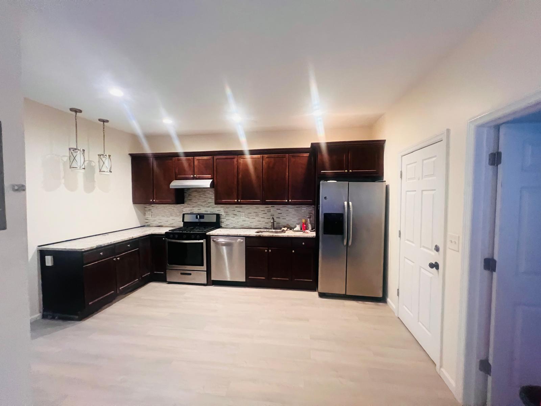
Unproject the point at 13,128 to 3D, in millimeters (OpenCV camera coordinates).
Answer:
(-1609, -465, 1365)

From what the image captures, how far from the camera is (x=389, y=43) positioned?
1693 millimetres

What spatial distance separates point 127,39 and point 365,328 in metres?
3.62

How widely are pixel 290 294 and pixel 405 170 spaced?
2.43 meters

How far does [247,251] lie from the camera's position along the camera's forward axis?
3746 millimetres

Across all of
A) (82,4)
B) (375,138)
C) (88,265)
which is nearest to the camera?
(82,4)

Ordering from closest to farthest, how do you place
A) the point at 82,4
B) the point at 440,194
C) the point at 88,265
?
the point at 82,4 < the point at 440,194 < the point at 88,265

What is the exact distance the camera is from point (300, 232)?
12.6ft

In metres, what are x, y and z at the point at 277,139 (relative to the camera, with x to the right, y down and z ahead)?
(0.13, -1.22, 4.18)

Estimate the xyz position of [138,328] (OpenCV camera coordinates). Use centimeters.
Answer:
(-158, 150, 260)

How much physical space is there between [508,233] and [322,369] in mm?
1807

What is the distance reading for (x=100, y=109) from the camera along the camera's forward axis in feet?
9.86

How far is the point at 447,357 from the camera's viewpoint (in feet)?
6.03

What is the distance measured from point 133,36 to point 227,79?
0.85 m

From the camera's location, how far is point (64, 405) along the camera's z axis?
5.42 ft

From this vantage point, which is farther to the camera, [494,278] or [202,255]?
[202,255]

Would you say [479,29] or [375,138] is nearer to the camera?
[479,29]

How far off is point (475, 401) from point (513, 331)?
60cm

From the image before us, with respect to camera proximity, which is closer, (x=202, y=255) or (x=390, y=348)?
(x=390, y=348)

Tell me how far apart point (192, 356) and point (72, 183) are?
2.95 meters

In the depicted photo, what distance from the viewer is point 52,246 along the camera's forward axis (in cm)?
277

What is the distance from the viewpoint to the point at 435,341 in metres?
2.01

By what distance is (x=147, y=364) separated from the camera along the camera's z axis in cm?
205
